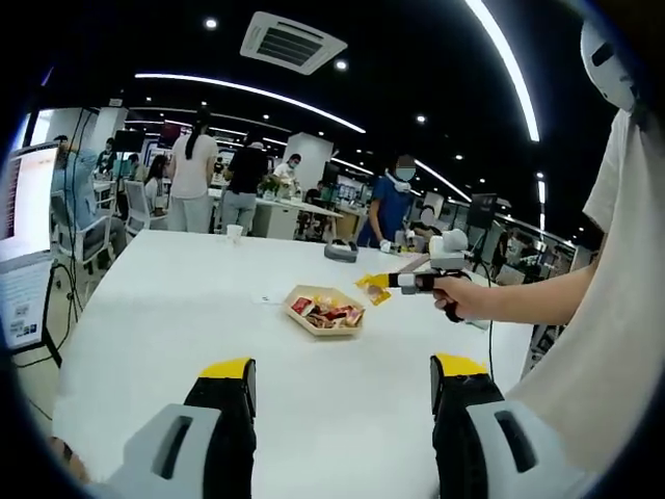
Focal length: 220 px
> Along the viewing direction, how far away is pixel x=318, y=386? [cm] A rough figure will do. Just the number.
32
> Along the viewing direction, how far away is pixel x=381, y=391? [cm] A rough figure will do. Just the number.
34
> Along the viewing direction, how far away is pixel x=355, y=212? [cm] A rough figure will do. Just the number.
488
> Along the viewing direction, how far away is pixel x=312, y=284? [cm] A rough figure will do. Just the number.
72
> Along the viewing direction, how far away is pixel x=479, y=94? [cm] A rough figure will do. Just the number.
168
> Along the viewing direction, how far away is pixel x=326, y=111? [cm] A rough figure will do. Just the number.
345
